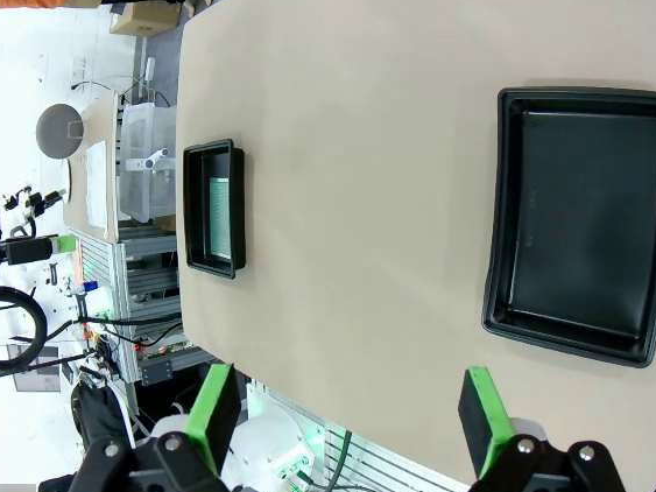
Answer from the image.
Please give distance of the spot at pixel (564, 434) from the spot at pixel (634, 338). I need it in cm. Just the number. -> 10.8
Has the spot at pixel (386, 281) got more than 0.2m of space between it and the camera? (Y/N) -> Y
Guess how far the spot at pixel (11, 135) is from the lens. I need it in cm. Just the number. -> 228.8
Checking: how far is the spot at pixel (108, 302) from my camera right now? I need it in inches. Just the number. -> 60.9
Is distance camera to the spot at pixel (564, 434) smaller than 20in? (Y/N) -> Y
